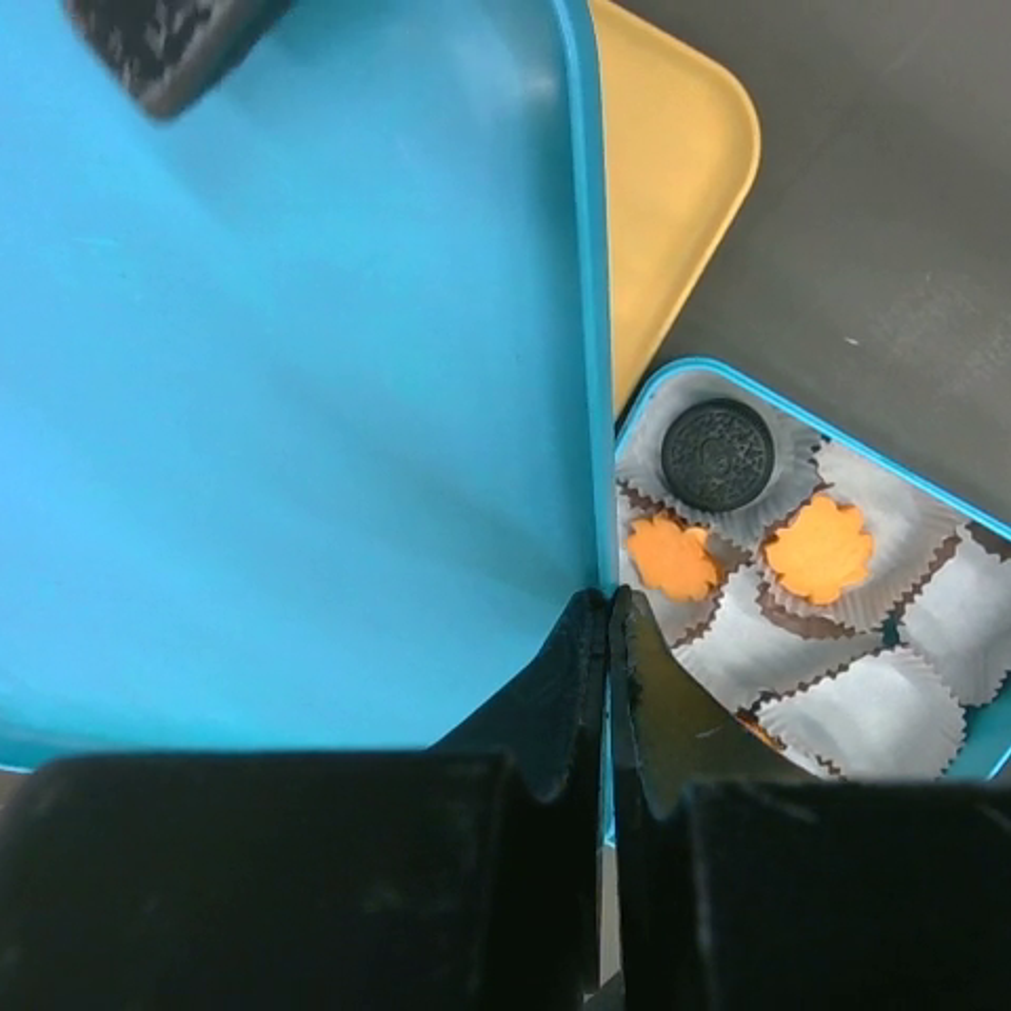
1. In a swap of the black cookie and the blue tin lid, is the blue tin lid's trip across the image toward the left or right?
right
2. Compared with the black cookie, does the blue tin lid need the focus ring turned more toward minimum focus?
yes
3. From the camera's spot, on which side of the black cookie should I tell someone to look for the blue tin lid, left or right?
left
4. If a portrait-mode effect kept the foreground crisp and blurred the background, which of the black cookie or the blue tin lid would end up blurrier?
the black cookie
